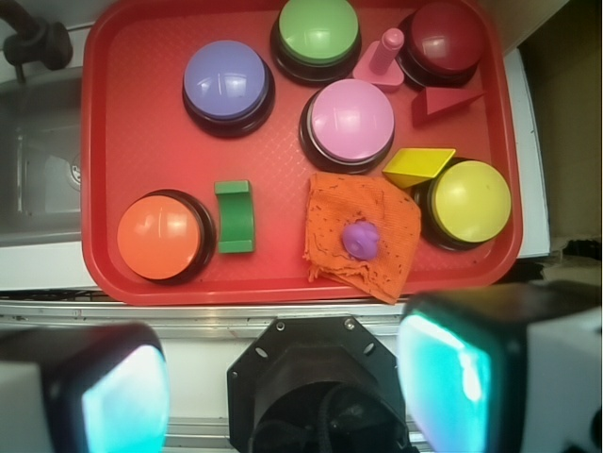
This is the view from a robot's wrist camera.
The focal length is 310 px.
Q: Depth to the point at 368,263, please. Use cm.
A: approx. 26.8 cm
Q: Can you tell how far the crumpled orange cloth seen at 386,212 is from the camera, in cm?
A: approx. 26.6 cm
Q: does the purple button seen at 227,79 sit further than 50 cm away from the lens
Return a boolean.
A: false
